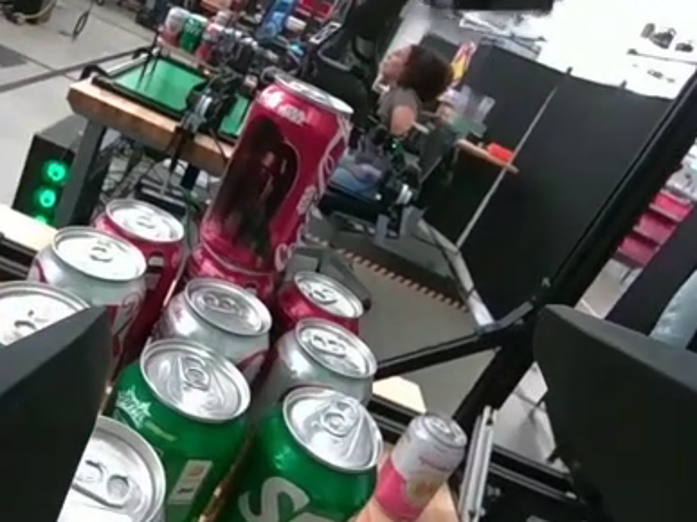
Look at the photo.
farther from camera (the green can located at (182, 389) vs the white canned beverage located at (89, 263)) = the white canned beverage
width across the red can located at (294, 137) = 61 millimeters
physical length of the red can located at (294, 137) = 123 millimeters
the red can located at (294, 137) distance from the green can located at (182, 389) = 165 millimeters
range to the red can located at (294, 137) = 351 millimeters
